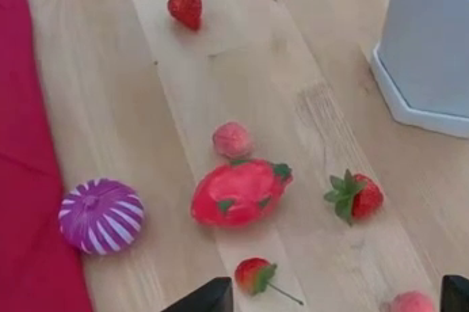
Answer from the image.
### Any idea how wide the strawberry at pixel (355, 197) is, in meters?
0.041m.

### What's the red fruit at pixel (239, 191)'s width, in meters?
0.062m.

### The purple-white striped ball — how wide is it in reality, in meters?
0.053m.

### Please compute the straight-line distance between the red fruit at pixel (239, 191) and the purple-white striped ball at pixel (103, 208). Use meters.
0.091m.

